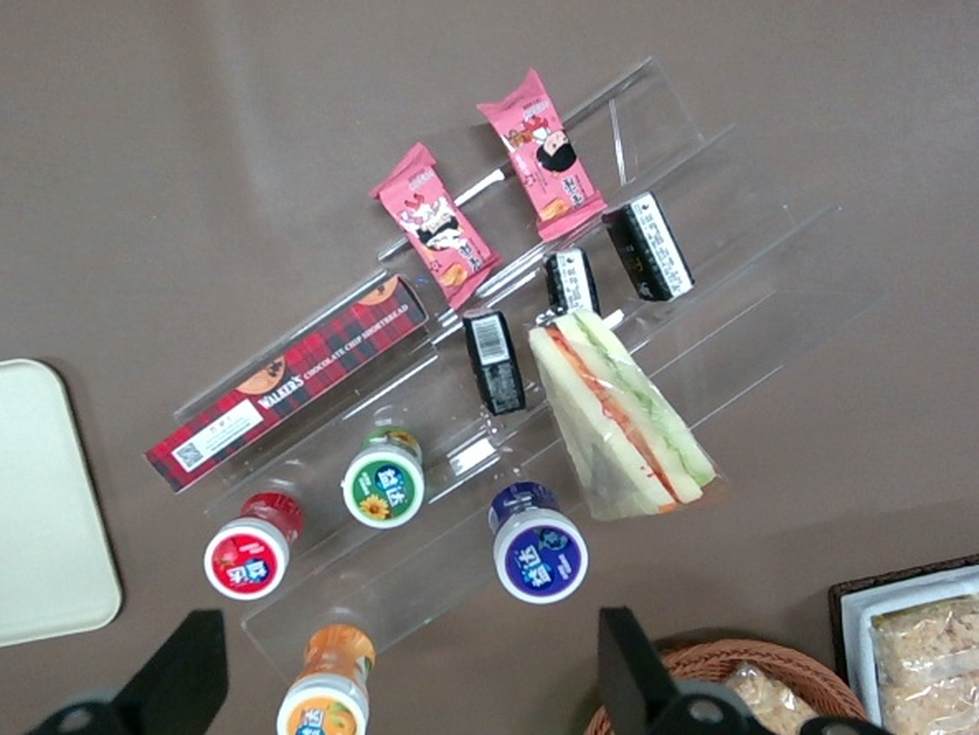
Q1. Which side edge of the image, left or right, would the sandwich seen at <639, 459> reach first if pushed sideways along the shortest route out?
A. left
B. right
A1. B.

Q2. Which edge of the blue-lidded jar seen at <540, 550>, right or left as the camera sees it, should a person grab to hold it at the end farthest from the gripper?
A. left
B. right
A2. B.

